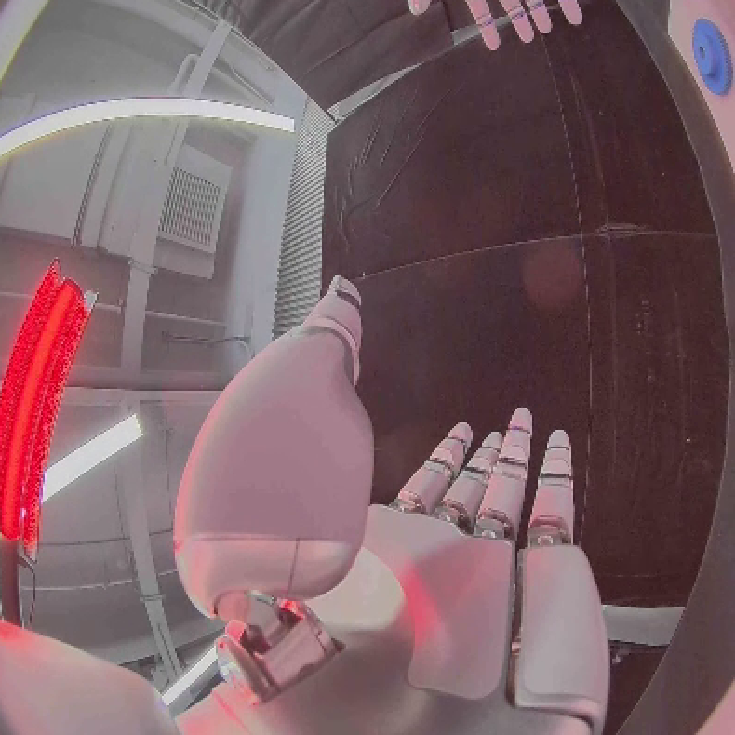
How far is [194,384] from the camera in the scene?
163.6 cm

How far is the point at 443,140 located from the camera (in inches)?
28.46

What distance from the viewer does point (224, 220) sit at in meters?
1.658

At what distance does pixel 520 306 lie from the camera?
59.0 cm

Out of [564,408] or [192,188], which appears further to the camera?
[192,188]

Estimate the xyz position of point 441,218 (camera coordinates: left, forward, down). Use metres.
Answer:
(-0.238, 0.739, -0.388)

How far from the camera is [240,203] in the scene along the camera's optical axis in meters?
1.623

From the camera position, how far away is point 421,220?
0.790m

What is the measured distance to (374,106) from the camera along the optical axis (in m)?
0.956

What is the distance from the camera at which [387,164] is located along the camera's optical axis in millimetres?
891

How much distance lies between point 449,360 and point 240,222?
1.712 meters

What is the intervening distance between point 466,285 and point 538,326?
0.760 ft

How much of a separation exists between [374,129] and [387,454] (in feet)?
3.657

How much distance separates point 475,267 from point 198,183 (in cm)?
193.3

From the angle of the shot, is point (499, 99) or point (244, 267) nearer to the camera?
point (499, 99)

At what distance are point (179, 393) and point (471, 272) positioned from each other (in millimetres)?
1908

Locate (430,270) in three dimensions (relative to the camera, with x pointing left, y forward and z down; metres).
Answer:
(-0.202, 0.770, -0.251)

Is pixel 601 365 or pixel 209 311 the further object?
pixel 209 311

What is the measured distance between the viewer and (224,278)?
1.686m

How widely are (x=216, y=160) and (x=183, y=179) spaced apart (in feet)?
0.955

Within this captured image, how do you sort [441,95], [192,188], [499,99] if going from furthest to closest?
[192,188] → [441,95] → [499,99]

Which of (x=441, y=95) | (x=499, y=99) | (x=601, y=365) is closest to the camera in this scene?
(x=601, y=365)

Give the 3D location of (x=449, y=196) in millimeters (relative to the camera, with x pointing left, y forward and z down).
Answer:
(-261, 717, -447)
